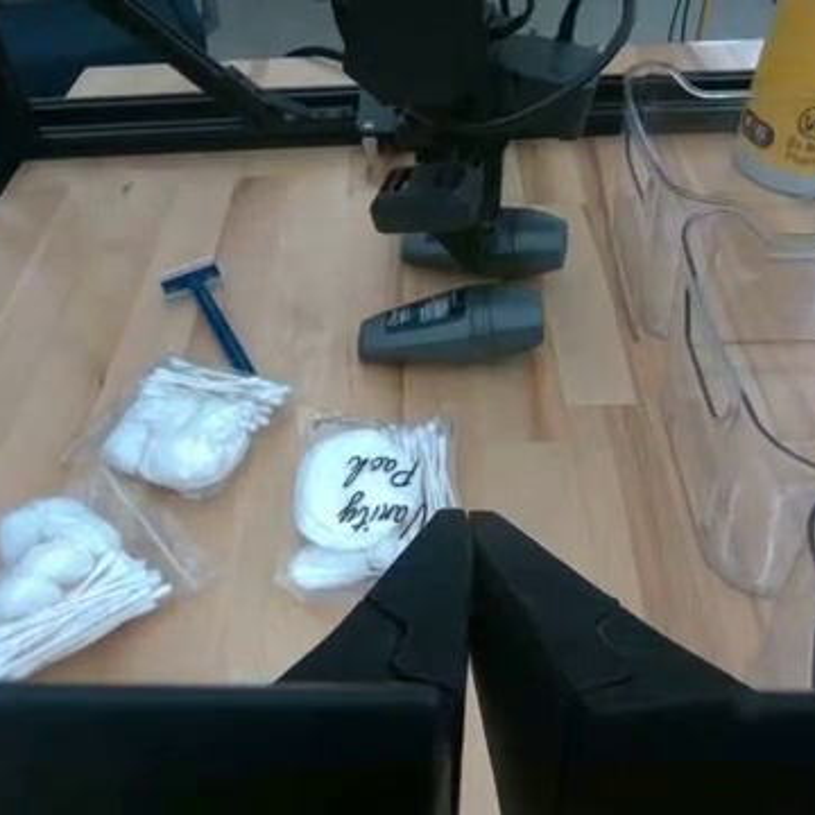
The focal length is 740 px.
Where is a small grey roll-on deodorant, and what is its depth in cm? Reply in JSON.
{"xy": [476, 324], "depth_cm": 41.8}
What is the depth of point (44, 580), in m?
0.327
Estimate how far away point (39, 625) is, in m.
0.316
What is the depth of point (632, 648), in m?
0.065
